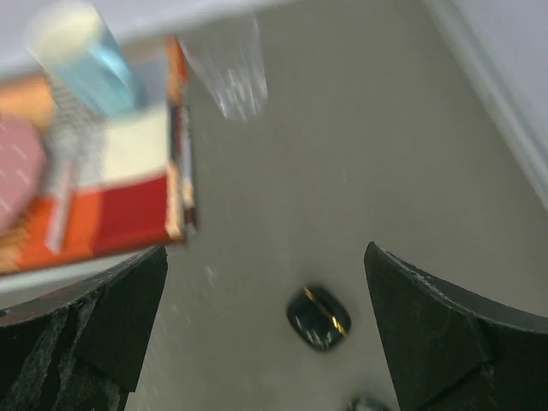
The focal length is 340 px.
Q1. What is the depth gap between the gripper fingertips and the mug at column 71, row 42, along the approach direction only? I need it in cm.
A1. around 27.5 centimetres

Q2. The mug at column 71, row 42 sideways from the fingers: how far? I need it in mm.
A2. 207 millimetres to the left

